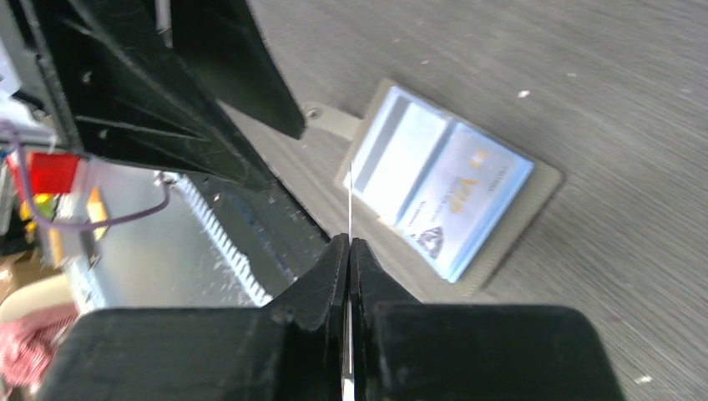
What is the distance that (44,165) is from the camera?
68.9 cm

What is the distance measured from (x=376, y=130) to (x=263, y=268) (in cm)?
20.3

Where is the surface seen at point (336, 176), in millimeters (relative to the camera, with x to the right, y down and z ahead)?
(-19, -23, 336)

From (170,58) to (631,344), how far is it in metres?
0.277

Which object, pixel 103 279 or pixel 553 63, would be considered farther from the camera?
pixel 103 279

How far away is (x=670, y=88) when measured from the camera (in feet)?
0.647

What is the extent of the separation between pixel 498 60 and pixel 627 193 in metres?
0.118

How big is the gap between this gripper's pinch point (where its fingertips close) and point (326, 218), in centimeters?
19.8

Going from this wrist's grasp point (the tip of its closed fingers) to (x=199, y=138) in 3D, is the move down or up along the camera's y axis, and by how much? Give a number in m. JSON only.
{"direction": "up", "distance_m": 0.043}

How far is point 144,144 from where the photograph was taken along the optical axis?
160 millimetres

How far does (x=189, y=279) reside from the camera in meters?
0.488

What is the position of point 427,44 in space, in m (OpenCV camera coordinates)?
(0.056, -0.122, 0.280)

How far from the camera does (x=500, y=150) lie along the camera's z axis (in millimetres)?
229

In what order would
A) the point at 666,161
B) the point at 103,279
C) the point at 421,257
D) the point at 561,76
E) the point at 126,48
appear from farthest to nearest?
the point at 103,279 → the point at 421,257 → the point at 561,76 → the point at 666,161 → the point at 126,48

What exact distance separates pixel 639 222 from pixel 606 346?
7.7 centimetres

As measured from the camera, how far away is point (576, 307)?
0.225m

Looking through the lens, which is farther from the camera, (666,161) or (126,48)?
(666,161)

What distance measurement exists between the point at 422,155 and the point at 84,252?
75.7 cm

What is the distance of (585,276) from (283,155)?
0.934ft

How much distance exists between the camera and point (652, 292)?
203 mm

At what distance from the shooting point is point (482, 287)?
0.851ft

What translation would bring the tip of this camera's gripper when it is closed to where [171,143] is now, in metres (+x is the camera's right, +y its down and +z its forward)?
(-0.079, -0.043, 0.009)

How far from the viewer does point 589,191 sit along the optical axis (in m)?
0.220

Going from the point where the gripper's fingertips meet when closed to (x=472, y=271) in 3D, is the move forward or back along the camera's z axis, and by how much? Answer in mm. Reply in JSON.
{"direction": "forward", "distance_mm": 90}

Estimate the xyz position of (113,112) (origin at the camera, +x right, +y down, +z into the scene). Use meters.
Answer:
(-0.096, -0.035, 0.142)

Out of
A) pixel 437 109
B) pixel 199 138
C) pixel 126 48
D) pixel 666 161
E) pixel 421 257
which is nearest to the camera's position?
pixel 126 48

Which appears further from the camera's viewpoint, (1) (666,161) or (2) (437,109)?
(2) (437,109)
